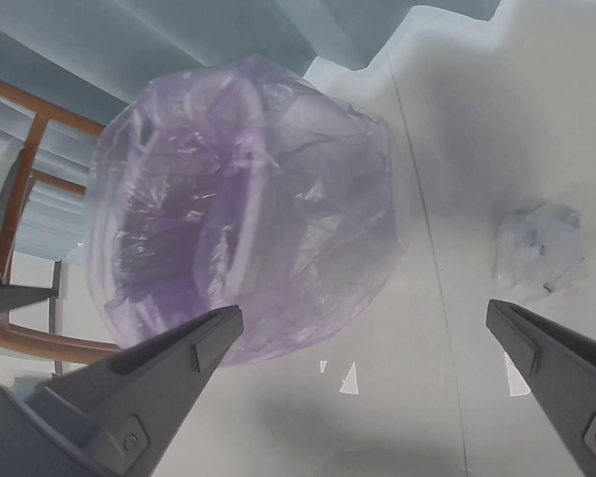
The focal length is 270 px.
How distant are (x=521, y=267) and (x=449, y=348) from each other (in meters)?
0.12

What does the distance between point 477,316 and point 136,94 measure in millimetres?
632

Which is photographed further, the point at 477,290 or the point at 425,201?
the point at 425,201

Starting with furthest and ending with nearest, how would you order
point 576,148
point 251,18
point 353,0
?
point 251,18 → point 353,0 → point 576,148

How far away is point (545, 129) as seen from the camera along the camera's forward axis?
19.1 centimetres

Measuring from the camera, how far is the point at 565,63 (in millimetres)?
163

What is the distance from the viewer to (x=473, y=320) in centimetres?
24.0

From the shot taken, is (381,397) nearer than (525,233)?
No

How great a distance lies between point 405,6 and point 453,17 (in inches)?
3.27

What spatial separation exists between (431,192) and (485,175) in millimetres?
68

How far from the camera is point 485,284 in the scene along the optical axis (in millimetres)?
234

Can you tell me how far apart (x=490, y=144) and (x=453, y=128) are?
54mm

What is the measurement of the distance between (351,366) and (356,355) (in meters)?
0.02

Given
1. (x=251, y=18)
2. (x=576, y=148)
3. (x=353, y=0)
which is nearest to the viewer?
(x=576, y=148)

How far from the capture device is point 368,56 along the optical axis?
1.103 ft

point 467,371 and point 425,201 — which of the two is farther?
point 425,201

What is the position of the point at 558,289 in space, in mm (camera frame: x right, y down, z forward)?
(200, 54, 148)

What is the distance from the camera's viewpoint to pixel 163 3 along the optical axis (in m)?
0.25

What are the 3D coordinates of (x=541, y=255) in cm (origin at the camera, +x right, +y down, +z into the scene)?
(19.8, 2.6, 16.3)

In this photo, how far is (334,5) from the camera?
0.26 meters

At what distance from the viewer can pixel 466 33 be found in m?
0.26

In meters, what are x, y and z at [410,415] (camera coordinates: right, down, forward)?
(0.118, 0.216, 0.275)

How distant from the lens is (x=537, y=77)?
0.628 feet
